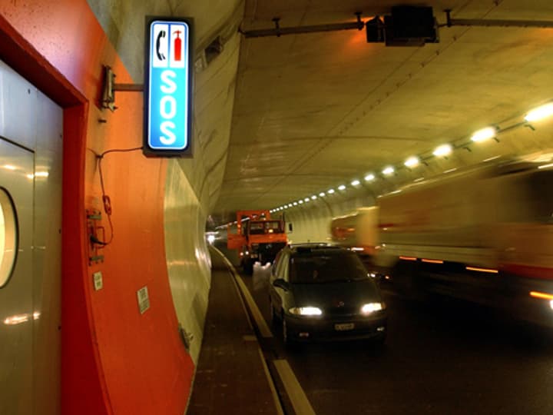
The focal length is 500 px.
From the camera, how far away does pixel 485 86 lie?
13038 millimetres

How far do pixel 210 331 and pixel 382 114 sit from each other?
30.5 ft

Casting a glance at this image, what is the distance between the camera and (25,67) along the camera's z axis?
2936 millimetres

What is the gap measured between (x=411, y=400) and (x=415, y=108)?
11.2 m

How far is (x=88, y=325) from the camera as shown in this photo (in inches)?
136

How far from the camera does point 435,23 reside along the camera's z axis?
790cm

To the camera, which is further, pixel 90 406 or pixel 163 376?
pixel 163 376

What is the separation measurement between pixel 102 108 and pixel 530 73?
36.7 ft

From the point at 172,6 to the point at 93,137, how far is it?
2.63 m

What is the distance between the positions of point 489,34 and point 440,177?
10.8 ft

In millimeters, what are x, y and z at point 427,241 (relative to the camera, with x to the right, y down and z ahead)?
(3560, 806, 11710)

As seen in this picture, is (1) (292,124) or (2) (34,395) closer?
(2) (34,395)

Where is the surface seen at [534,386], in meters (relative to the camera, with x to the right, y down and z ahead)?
(3.18, 2.21, 6.06)

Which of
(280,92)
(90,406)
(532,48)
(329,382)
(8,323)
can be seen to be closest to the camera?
(8,323)

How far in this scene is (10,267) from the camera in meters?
2.89

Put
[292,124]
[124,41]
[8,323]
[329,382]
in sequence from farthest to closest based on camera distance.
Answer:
[292,124]
[329,382]
[124,41]
[8,323]

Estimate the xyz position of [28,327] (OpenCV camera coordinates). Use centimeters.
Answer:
(-143, 69, 301)

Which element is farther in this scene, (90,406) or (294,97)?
(294,97)

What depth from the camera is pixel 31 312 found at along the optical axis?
307 centimetres

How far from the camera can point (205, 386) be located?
21.1ft

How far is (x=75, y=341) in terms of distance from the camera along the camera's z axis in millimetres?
3428

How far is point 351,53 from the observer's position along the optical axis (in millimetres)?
10680

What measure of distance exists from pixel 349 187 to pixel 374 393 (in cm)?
2876
